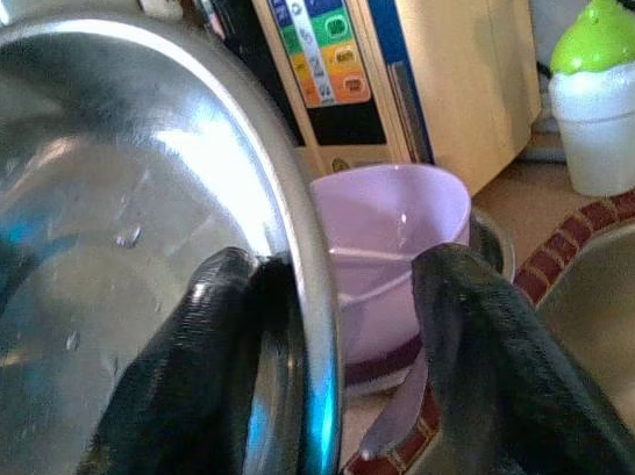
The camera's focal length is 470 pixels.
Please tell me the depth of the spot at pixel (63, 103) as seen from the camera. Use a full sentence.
The distance from the camera to the spot at pixel (63, 103) is 12.7 cm.
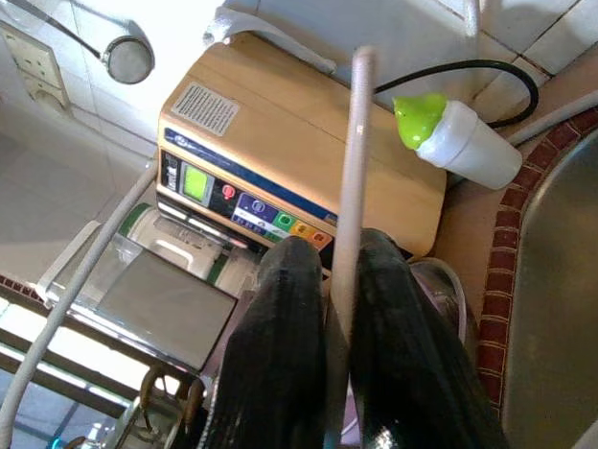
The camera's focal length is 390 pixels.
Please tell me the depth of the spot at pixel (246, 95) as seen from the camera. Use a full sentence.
The distance from the camera to the spot at pixel (246, 95) is 34.0 cm.
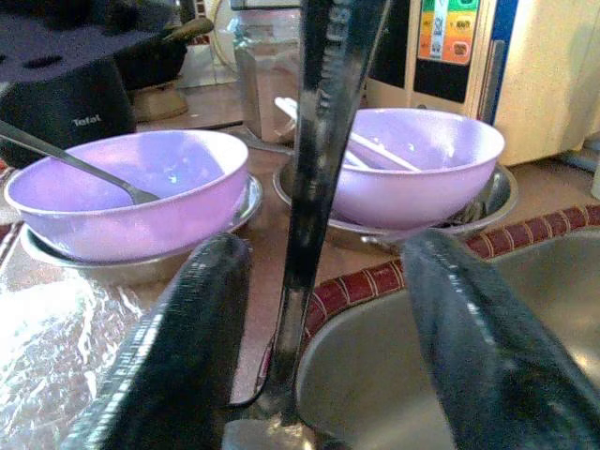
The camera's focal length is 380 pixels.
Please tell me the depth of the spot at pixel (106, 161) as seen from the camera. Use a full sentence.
The distance from the camera to the spot at pixel (106, 161) is 28.3 cm.
